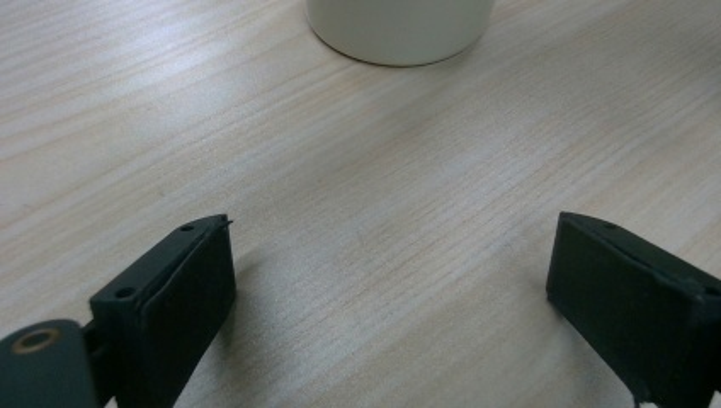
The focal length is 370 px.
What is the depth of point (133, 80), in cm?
13.8
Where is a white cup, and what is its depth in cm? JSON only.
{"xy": [403, 33], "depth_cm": 13.1}
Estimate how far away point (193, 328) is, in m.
0.07
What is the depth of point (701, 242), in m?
0.11
